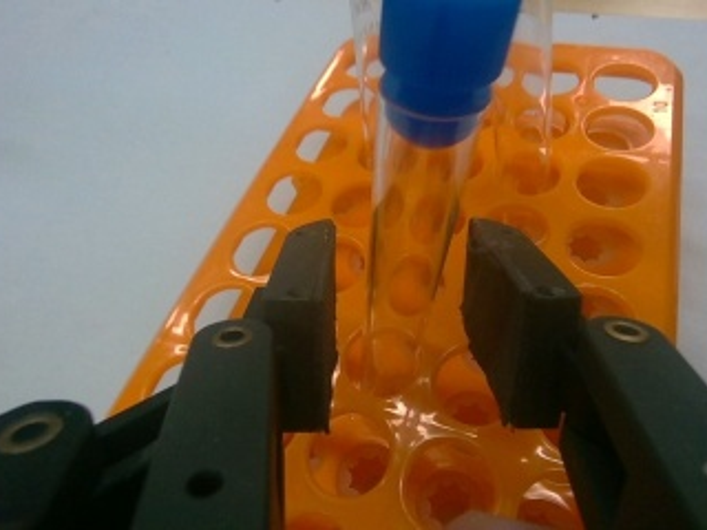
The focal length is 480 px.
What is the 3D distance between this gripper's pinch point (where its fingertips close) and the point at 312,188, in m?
0.057

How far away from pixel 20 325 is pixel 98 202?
0.069 m

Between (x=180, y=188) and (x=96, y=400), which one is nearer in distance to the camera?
(x=96, y=400)

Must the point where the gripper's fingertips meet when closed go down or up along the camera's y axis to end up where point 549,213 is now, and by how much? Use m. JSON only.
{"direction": "up", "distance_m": 0.021}

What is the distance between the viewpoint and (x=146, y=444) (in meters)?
0.067

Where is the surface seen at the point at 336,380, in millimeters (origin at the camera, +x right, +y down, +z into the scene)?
(-4, 28, 115)

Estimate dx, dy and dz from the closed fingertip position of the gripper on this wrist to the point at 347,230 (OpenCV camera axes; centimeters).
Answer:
(-1.3, -1.6, 2.7)

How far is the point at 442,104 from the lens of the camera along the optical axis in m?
0.052

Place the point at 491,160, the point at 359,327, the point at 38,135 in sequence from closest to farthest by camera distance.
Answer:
the point at 359,327, the point at 491,160, the point at 38,135

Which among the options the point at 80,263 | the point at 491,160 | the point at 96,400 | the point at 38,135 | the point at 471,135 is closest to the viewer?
the point at 471,135

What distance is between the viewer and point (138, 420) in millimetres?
68

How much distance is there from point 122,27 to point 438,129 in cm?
36.9

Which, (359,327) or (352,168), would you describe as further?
(352,168)

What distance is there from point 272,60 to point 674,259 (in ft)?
0.796

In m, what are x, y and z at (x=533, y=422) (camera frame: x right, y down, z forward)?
(0.030, 0.026, 0.078)

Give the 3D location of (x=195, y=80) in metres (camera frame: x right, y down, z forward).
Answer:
(-0.094, -0.110, 0.287)

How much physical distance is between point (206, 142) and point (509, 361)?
0.218m

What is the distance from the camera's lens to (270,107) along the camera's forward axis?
26.0 cm

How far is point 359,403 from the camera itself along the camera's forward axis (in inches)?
4.36

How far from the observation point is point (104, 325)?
198mm

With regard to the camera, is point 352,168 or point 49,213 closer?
point 352,168

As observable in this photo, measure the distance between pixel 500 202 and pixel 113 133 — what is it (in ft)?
0.754

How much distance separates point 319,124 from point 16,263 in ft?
0.539

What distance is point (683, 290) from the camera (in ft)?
0.534

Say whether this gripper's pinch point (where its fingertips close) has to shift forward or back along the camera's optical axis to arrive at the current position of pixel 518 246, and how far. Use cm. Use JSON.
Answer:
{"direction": "back", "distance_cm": 2.5}

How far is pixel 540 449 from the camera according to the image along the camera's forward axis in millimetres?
98

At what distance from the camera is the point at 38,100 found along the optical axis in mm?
305
